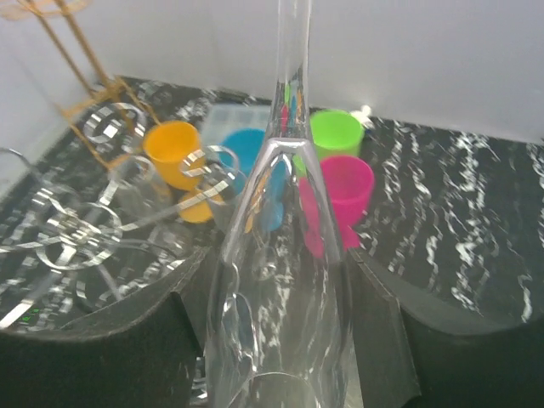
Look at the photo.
[request] Report the depth value at pixel (x=382, y=156). No need to be exact. Write numbers in words.
[reply] Twenty-eight inches.
[request] Need depth of pixel (x=100, y=291) from the camera. No need to be exact. Write numbers in words.
[reply] Twenty-four inches.
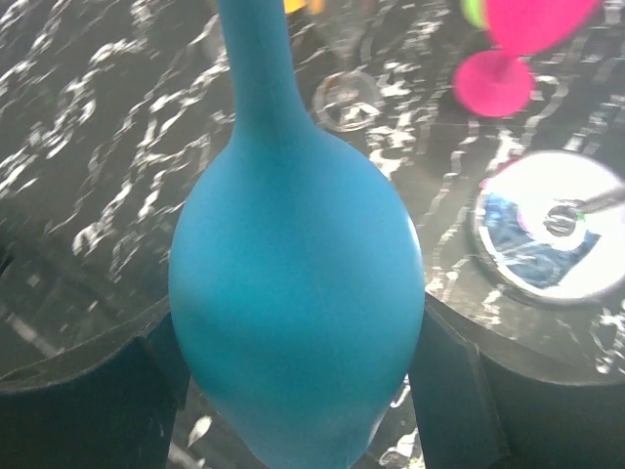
[request] Report the depth value at pixel (x=193, y=403). No need to be exact. Write numbers in words.
[reply] Sixteen inches.
[request] Need depth of pixel (x=465, y=217) from the camera. No need to be exact. Write numbers in words.
[reply] Sixteen inches.
